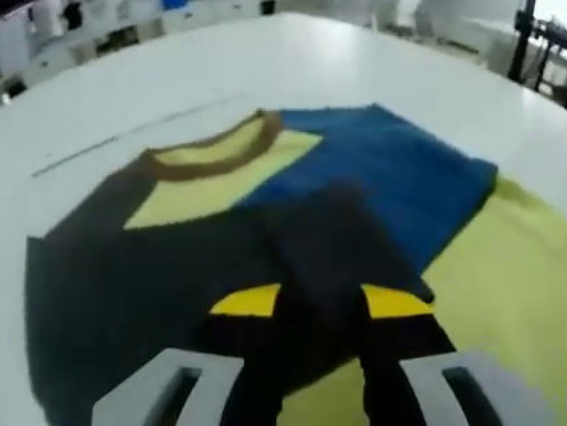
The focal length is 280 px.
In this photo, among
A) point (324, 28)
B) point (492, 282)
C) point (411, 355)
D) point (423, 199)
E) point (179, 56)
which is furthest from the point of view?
point (324, 28)

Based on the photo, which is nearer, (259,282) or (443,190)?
(259,282)

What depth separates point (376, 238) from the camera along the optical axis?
150 millimetres

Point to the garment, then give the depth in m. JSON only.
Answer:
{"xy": [268, 215], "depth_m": 0.167}

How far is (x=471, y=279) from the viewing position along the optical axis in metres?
0.130

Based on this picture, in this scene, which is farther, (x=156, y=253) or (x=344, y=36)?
(x=344, y=36)

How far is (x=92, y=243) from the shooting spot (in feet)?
0.520

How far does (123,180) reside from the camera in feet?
0.659

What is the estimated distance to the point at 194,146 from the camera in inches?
9.15

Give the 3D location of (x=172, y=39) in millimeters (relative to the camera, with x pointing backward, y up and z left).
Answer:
(-615, 446, 317)

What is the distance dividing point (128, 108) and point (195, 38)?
1.360 ft

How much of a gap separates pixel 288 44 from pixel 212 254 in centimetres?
47.4

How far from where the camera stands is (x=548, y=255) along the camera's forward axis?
0.415 feet

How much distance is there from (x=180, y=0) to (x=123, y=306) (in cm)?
235.5

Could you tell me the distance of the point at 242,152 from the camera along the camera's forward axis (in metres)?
0.219

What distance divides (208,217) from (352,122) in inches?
6.14

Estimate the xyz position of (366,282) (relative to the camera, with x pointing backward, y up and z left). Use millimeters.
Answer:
(-133, -35, -40)

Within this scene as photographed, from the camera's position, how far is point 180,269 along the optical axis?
0.478 ft
